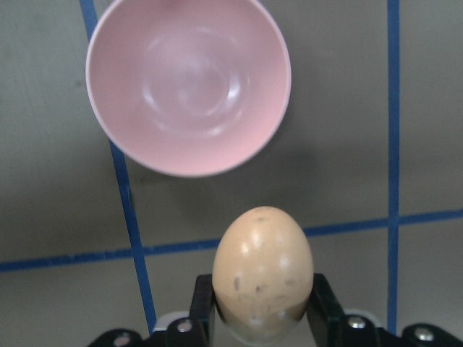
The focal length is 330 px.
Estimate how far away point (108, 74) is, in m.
0.236
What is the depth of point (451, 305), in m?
0.355
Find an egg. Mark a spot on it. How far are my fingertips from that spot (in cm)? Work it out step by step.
Where the fingertips would meet: at (259, 294), depth ≈ 16.0 cm
Egg: at (262, 270), depth ≈ 13.3 cm
Forward = object depth - fingertip depth = 13.3 - 16.0 = -2.7 cm
Right of the fingertips ≈ -0.1 cm
Down from the fingertips ≈ -2.0 cm
Distance = √(forward² + right² + down²) = √((-2.7)² + (-0.1)² + (-2.0)²) = 3.4 cm
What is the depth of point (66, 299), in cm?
32.8
